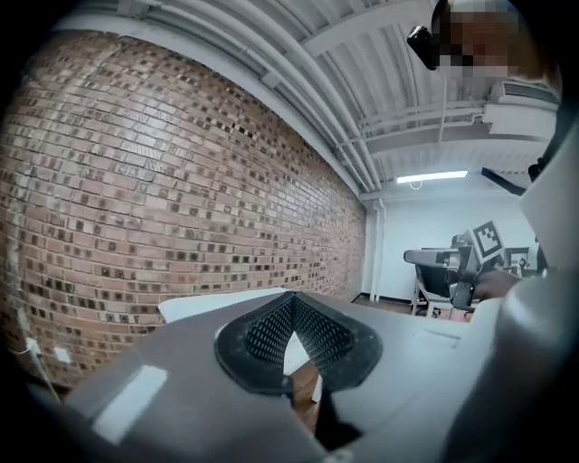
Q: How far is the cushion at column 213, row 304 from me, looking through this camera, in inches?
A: 15.8 in
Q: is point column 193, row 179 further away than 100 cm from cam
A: Nope
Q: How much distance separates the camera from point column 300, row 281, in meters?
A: 1.310 m
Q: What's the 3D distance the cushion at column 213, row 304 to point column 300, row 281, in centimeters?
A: 101.7 cm
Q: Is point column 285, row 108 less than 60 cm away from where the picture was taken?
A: Nope
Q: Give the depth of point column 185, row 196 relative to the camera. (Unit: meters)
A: 0.604 m
